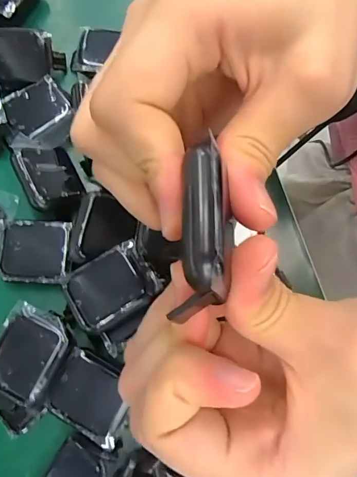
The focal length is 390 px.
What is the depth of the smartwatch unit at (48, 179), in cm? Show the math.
Edges: (28, 147), (57, 208)
Real size ≈ 4.0 cm
Size in pixels = √((57 - 28)² + (208 - 147)²) = 68 px
Depth = focal length · real size / size in pixels = 390 · 4.0 / 68 = 22.9 cm
